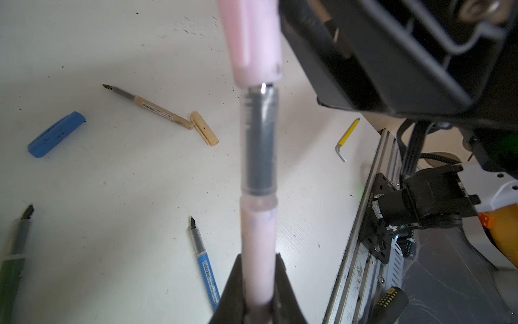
What forward distance along the gripper's pointing direction separates the fingertips from the tan pen at (144, 104) (m)?
0.200 metres
How far does the tan pen at (144, 104) sit to either side of the jaws (m)?
left: 0.156 metres
Seen from my wrist camera, is the tan pen at (144, 104) above or below my line, and how far (m)?
up: 0.042 metres
